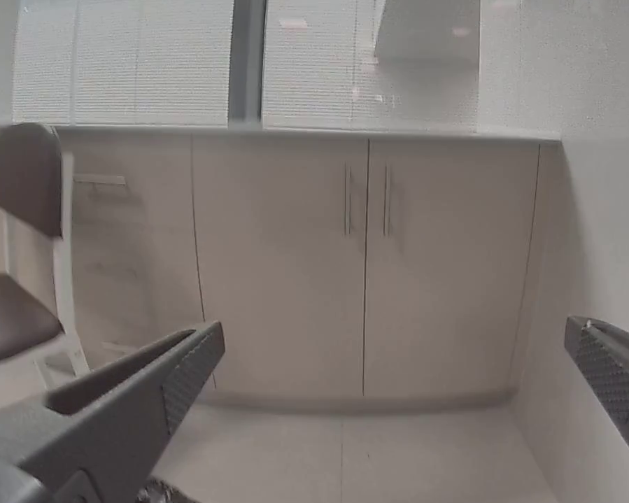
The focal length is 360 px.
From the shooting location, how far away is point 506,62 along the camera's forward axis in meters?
0.86

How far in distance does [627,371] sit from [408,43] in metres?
1.30

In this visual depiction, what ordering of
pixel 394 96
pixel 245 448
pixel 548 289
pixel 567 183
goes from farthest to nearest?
pixel 394 96, pixel 245 448, pixel 548 289, pixel 567 183

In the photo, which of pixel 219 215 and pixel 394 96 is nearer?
pixel 219 215

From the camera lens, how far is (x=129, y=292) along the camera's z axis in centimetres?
91.8

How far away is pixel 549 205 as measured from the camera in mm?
711

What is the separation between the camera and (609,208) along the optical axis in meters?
0.51

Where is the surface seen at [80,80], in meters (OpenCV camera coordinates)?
(-0.984, -0.617, 1.265)

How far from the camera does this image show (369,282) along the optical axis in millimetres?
825

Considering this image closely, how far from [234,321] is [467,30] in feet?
3.95

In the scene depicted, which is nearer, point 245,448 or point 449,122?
point 245,448

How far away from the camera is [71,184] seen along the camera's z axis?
2.063 ft

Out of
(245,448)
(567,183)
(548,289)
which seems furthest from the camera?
(245,448)

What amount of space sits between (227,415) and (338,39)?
124.5 centimetres

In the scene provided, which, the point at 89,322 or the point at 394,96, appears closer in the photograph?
the point at 89,322

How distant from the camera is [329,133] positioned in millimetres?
720

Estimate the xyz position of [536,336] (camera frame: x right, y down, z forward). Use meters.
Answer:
(0.533, 0.240, 0.811)

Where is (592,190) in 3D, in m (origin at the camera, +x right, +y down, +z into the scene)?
(0.517, -0.086, 0.550)

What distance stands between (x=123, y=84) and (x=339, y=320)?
46.05 inches

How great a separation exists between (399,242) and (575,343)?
705 millimetres

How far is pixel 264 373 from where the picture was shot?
0.96 meters

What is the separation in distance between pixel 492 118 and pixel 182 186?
0.93m

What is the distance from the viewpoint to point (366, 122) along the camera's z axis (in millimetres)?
1210
